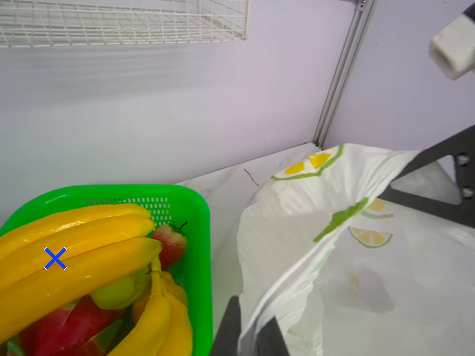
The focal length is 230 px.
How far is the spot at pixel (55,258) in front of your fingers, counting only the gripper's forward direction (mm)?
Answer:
106 mm
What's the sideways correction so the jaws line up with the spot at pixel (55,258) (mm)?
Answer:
left: 187 mm
